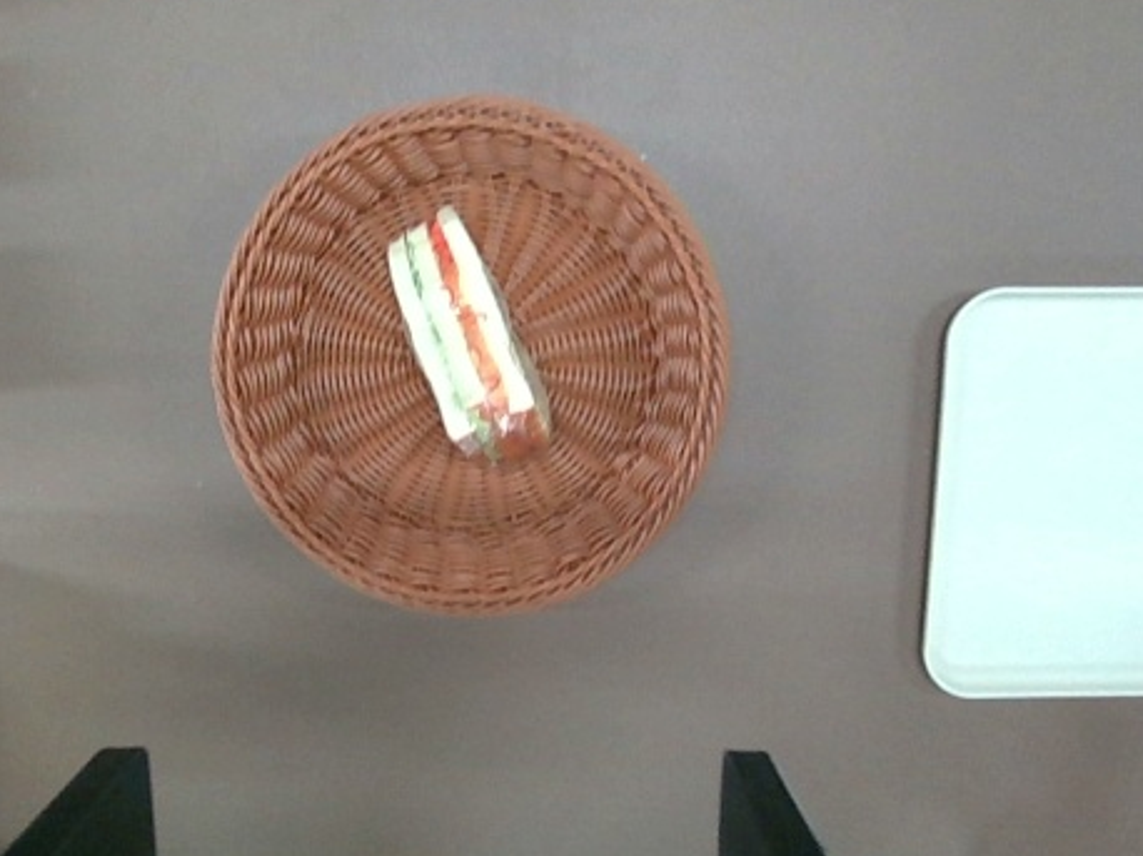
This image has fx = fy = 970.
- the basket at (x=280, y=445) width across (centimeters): 29.1
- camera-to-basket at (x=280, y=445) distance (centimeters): 58.1
